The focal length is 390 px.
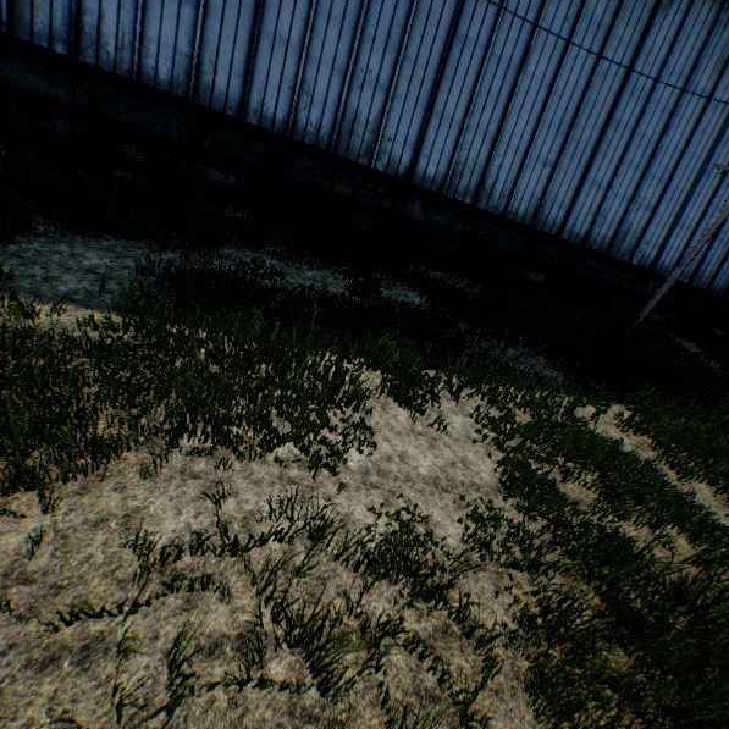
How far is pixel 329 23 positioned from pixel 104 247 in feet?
32.6

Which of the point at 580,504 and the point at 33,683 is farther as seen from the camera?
the point at 580,504

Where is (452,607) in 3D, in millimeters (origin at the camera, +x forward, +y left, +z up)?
(3496, -783, -2182)

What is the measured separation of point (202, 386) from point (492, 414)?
4.86m

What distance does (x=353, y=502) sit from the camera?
4.35 m

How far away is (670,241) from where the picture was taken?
18417mm

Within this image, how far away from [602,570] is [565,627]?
0.83 metres

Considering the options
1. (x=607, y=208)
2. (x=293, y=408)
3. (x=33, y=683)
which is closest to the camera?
(x=33, y=683)

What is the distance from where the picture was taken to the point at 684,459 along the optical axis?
7715 millimetres

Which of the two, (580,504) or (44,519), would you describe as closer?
(44,519)

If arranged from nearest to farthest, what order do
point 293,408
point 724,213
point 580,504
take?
point 293,408
point 580,504
point 724,213

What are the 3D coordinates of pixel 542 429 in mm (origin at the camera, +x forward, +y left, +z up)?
(6835, -3098, -1137)

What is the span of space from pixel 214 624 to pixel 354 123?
1406cm

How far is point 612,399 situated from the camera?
30.3ft

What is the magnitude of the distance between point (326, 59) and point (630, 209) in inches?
550

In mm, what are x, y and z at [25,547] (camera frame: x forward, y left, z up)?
(2937, 2583, -1395)

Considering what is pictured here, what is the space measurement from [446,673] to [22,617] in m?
3.06

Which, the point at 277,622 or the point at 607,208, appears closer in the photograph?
the point at 277,622

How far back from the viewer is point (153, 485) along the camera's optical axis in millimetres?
3701

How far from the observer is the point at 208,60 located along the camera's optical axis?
11245 millimetres

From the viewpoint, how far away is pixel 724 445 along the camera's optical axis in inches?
350

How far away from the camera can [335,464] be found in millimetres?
4517

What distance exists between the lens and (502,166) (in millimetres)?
14835
